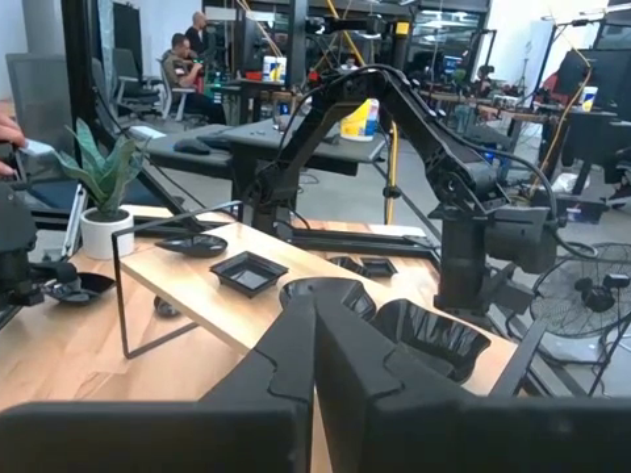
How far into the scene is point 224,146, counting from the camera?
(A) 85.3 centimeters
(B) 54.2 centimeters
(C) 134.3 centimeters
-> (C)
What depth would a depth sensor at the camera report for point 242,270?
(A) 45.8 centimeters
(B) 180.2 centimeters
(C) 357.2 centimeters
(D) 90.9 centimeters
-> (A)
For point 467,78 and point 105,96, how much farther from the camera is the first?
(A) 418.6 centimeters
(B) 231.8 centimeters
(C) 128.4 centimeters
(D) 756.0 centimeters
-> (A)
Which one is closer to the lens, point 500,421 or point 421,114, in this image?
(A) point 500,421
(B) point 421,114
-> (A)
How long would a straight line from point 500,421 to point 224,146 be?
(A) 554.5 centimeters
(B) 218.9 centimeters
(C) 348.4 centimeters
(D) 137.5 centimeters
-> (D)
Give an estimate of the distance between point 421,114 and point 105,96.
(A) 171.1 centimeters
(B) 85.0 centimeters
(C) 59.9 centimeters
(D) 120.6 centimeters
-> (C)
